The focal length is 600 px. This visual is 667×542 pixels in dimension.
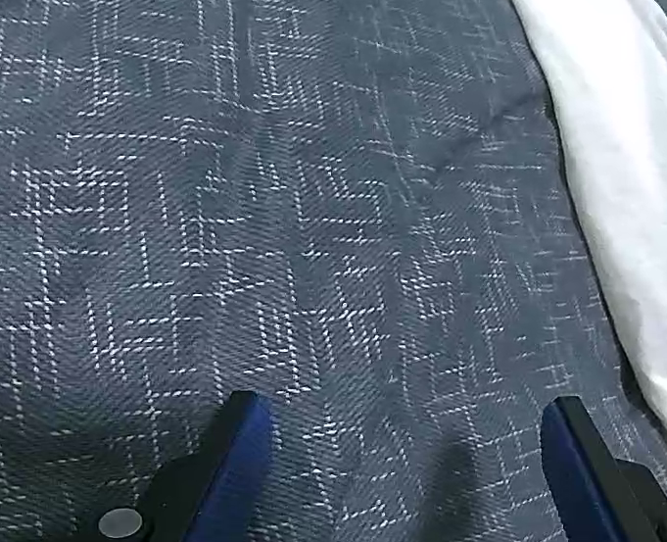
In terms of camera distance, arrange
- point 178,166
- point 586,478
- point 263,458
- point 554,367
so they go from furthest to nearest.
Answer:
point 554,367
point 178,166
point 263,458
point 586,478

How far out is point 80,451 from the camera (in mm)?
116

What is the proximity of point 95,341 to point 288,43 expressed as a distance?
0.114 m

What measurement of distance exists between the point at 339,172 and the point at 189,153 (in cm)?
4.7

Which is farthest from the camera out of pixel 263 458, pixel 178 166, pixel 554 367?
pixel 554 367

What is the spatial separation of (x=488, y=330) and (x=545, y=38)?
0.161m

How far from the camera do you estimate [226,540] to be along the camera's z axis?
9.7 cm

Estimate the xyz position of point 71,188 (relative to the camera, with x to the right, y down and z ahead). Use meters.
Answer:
(-0.063, -0.019, 0.133)

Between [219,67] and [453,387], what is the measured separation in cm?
11.7

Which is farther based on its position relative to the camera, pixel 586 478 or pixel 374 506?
pixel 374 506

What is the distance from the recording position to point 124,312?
132 mm

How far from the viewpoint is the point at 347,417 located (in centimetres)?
15.1

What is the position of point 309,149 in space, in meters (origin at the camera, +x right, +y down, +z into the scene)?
(-0.007, -0.036, 0.176)

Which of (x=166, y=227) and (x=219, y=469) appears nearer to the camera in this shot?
(x=219, y=469)

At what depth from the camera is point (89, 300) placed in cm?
12.8

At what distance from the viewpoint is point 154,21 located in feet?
0.526

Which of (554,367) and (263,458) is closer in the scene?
(263,458)

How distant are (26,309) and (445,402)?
0.115 meters

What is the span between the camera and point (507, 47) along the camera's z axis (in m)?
0.261

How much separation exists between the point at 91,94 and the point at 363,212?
0.086 meters

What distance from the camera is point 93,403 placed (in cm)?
12.1

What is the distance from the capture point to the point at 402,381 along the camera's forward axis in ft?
0.542

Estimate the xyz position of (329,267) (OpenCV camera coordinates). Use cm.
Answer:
(-0.1, -0.1, 16.6)
